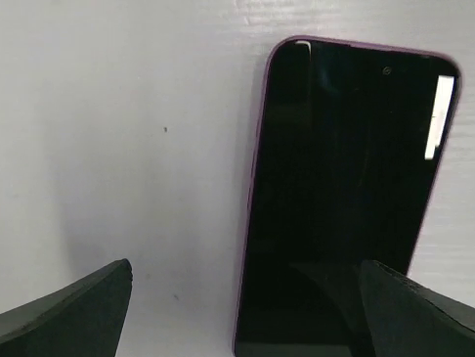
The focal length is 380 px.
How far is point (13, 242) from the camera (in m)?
0.17
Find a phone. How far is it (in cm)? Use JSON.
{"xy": [357, 115], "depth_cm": 14.6}
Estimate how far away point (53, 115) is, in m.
0.15
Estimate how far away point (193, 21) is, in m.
0.14
